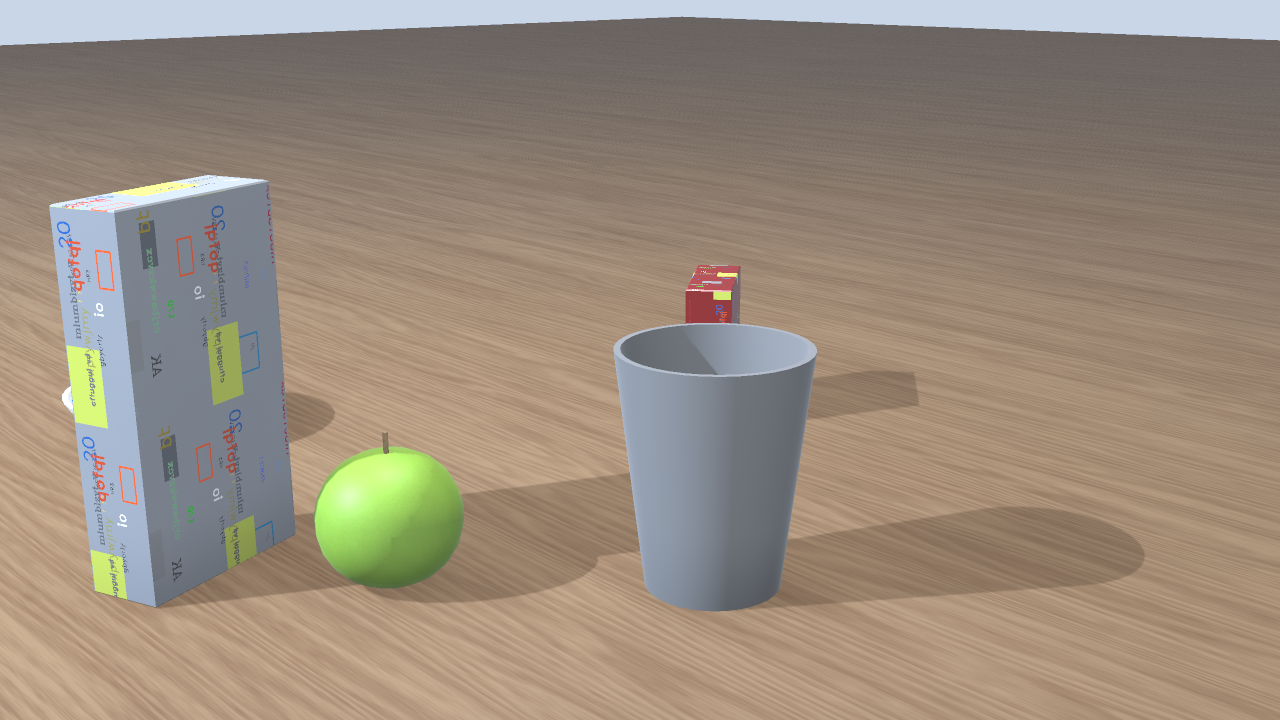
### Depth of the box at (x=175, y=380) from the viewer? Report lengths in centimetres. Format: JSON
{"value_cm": 63.4}

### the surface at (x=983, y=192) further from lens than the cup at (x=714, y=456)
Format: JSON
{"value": true}

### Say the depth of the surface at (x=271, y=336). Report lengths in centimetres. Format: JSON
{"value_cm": 68.7}

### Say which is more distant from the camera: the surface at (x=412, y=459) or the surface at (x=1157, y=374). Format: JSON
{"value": "surface at (x=1157, y=374)"}

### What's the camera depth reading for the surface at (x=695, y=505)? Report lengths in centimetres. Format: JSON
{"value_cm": 61.7}

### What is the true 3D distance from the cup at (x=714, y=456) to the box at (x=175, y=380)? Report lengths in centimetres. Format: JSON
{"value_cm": 24.3}

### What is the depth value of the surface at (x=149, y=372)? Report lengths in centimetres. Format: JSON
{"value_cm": 62.0}

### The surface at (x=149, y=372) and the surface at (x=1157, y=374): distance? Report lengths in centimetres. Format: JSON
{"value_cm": 68.6}

